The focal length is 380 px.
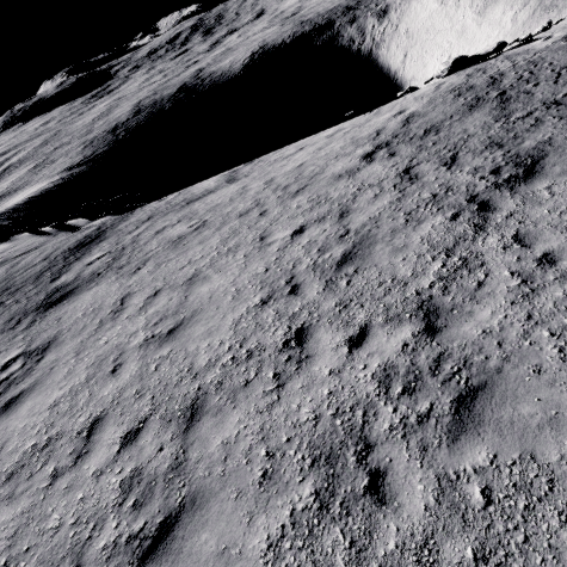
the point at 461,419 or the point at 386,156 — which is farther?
the point at 386,156

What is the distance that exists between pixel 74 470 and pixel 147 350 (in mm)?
2544

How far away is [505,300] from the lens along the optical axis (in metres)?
5.80

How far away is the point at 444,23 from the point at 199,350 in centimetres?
8108

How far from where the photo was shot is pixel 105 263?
1268cm

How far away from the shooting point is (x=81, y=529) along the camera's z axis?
5.37 metres

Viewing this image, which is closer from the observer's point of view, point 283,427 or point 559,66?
point 283,427

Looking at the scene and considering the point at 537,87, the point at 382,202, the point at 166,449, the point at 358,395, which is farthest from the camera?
the point at 537,87

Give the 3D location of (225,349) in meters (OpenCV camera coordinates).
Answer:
(-1.12, 1.25, 7.21)

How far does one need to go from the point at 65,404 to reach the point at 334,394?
567 cm

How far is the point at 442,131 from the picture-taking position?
11.0 meters

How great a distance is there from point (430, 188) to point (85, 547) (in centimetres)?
924

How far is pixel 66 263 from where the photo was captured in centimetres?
1414

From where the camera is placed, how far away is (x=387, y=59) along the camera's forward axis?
74.5 m

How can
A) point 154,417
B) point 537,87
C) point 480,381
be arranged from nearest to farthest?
point 480,381 < point 154,417 < point 537,87

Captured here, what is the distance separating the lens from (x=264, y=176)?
13.7m

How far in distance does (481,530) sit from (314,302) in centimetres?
428

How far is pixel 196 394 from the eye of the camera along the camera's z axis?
21.6ft

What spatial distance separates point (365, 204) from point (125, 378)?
6.71 metres

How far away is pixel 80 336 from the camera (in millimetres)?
9563

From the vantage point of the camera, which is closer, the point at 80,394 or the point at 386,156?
the point at 80,394

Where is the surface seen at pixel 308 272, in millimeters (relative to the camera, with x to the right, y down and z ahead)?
(519, -223, 8117)

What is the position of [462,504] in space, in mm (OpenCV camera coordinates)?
(1860, 2305, 4033)
